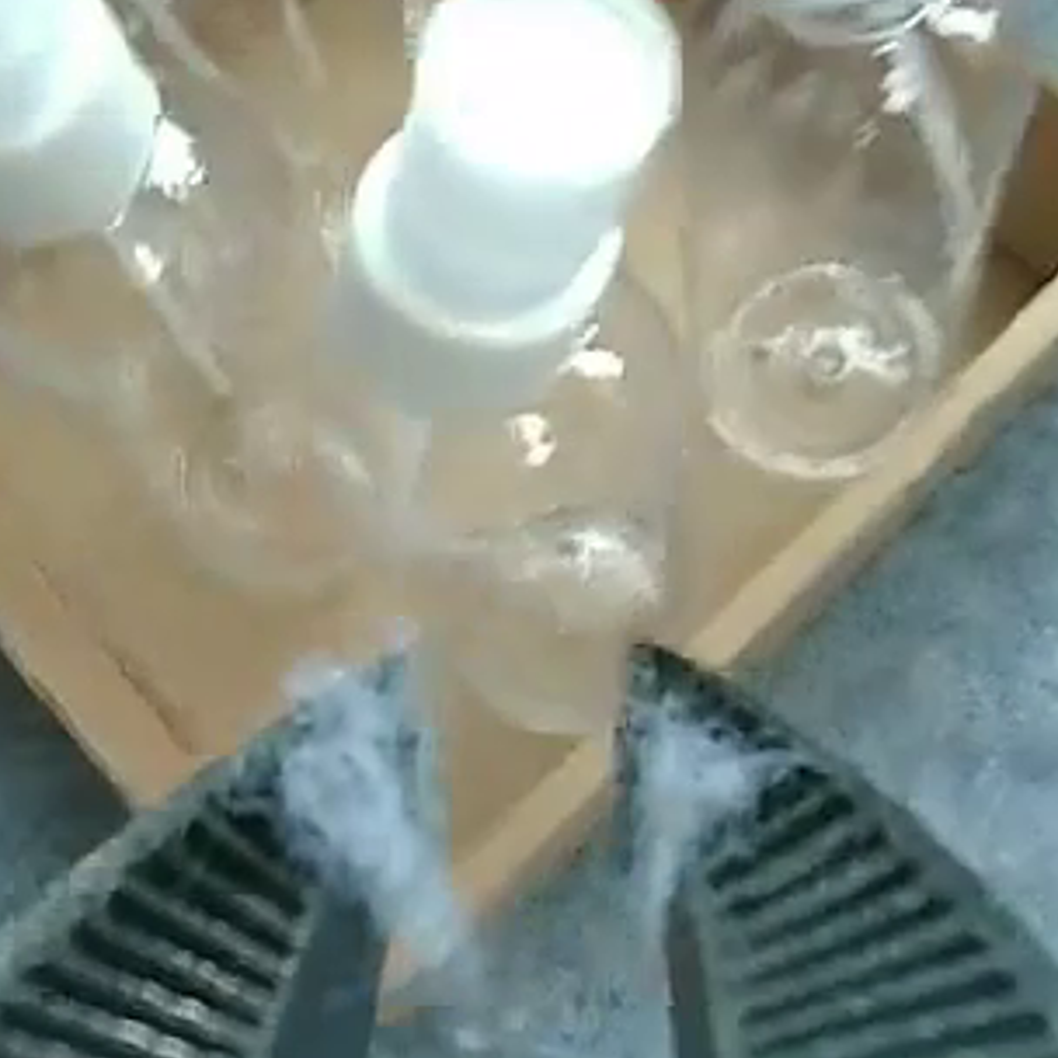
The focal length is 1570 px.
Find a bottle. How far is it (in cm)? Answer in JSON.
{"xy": [857, 109], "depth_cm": 16.7}
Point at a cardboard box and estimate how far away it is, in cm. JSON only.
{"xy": [161, 673], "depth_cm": 24.7}
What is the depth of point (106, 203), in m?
0.162
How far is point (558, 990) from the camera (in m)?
0.224
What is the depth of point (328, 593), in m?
0.248
